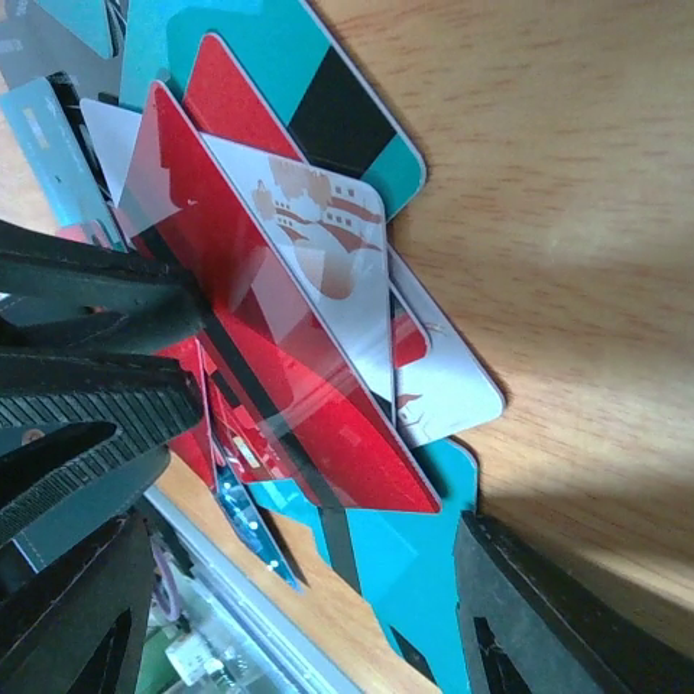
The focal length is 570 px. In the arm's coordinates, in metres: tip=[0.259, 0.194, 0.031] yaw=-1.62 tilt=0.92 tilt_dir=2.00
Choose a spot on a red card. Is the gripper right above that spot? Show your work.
Red card: pixel (330, 437)
Going straight down, the gripper lands at: (384, 477)
Gap right in the image ≈ -0.015 m
Gap up in the image ≈ -0.003 m
Image right, in the arm's axes = (cos(yaw), sin(yaw)) = (cos(-1.62), sin(-1.62)) = (-0.049, -0.999)
Image up, in the arm's axes = (-sin(yaw), cos(yaw)) = (0.999, -0.049)
Move = gap right · image right + gap up · image up = -0.015 · (-0.049, -0.999) + (-0.003) · (0.999, -0.049) = (-0.002, 0.015) m
Target = tip + move = (0.259, 0.194) + (-0.002, 0.015) = (0.257, 0.209) m
Distance to move = √((-0.002)² + 0.015²) = 0.015 m
Lined up (within 0.02 m)? 0.015 < 0.02, so yes
